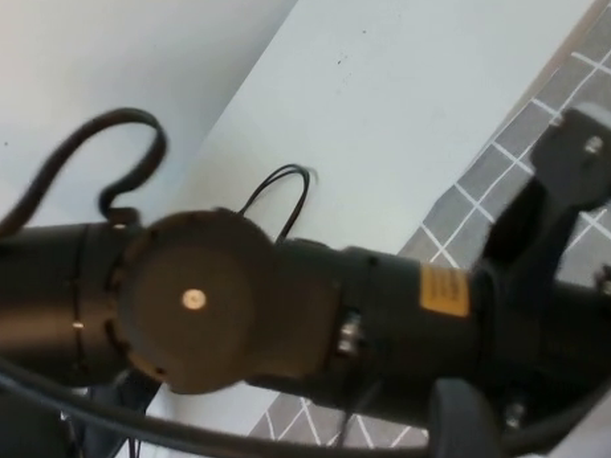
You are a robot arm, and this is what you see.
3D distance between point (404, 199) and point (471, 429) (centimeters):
55.1
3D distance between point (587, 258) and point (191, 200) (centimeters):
70.9
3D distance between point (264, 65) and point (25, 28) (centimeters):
44.8
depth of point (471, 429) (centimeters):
9.9
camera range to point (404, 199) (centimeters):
64.5
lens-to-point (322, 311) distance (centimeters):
25.1
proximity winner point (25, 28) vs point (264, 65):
point (264, 65)
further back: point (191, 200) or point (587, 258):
point (191, 200)
